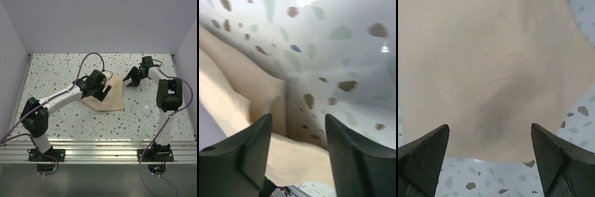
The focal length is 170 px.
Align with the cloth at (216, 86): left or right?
left
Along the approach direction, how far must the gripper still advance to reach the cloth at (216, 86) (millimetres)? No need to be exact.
42 millimeters
